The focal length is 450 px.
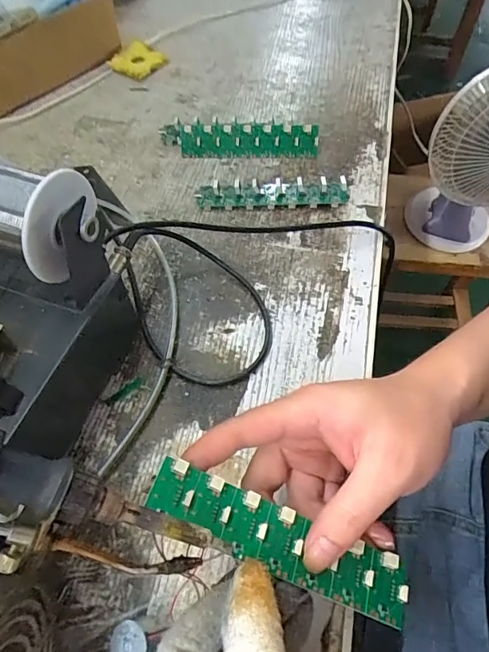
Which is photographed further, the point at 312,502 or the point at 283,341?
the point at 283,341

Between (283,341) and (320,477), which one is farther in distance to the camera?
(283,341)

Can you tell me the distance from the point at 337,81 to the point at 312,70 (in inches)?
1.46

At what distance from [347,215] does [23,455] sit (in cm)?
33.7

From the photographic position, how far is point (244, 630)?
173 millimetres

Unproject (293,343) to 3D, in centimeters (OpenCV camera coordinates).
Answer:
(3.8, 1.4, 34.5)

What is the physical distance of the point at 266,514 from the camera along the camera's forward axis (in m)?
0.225

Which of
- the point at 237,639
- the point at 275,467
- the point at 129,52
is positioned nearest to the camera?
the point at 237,639

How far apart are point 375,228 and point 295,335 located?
0.124m

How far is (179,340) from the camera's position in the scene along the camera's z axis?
349mm

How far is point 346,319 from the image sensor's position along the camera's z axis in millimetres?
355

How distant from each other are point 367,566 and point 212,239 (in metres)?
0.278

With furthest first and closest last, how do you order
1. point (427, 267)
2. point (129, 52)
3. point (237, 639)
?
point (427, 267) > point (129, 52) > point (237, 639)

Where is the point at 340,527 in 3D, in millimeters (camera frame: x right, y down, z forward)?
(45, 95, 211)

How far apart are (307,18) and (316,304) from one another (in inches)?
17.72

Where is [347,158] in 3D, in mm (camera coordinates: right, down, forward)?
(103, -167, 449)

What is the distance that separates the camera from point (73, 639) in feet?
0.815

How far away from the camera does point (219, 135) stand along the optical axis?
0.446m

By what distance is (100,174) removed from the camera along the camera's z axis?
44.9cm

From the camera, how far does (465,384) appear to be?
0.259 meters

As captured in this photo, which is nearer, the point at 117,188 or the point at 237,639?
the point at 237,639

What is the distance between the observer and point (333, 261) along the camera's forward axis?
15.16 inches

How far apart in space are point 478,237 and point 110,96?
63.8cm
